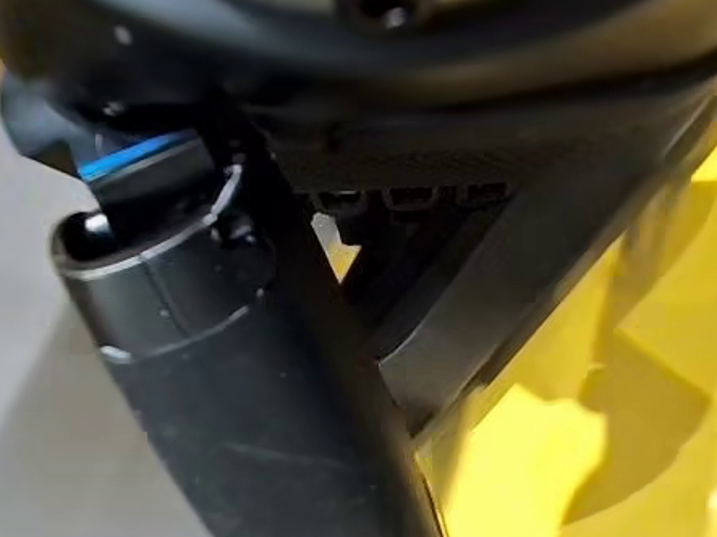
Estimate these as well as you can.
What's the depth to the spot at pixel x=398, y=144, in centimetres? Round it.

6

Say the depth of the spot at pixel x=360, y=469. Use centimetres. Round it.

6

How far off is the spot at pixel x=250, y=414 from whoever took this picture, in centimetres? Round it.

6

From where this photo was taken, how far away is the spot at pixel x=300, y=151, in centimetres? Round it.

6

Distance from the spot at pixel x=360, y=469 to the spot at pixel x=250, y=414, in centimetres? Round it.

2

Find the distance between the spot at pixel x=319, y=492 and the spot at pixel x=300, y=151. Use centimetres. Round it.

5

